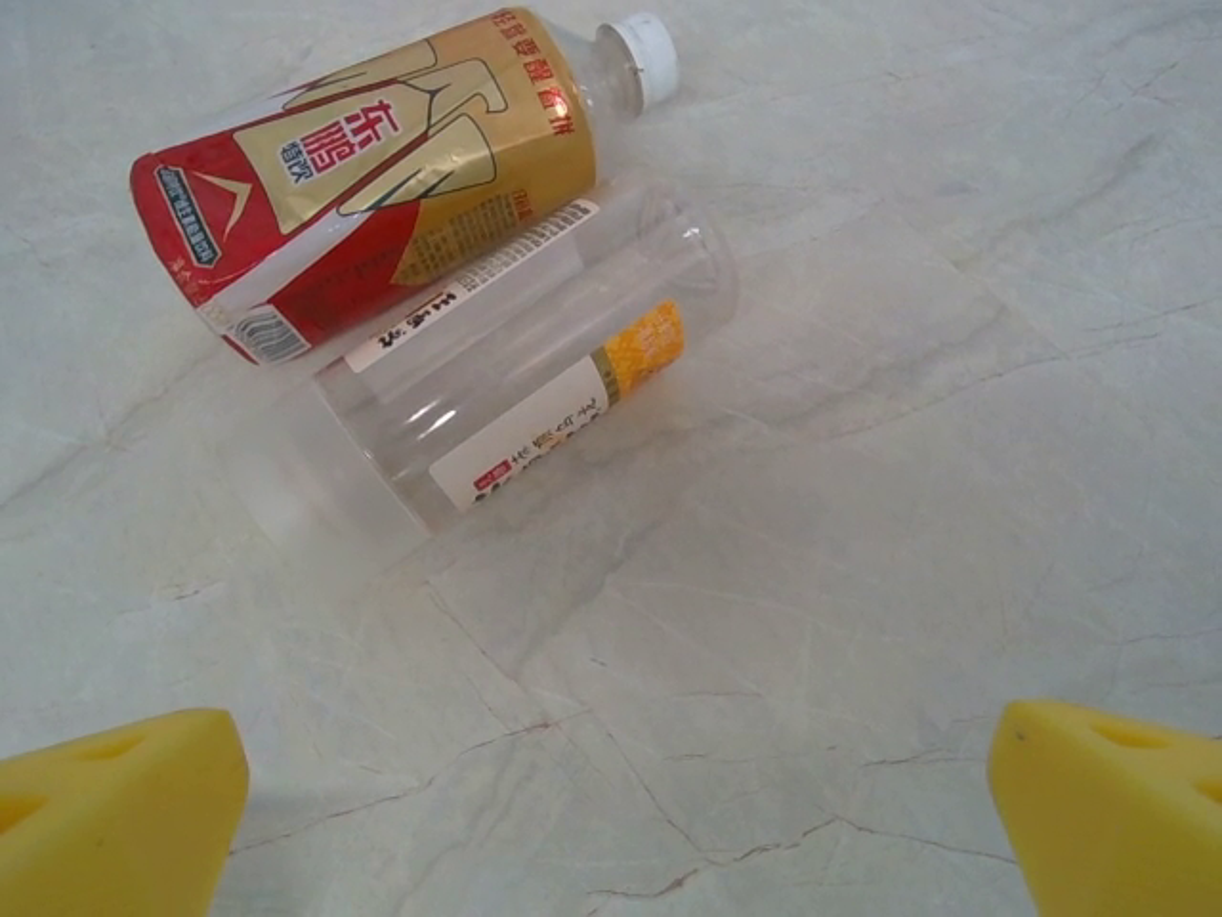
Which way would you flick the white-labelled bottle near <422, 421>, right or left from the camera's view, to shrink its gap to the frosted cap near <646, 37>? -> right
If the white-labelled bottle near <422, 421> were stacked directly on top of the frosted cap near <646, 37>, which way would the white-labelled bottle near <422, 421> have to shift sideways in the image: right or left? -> right
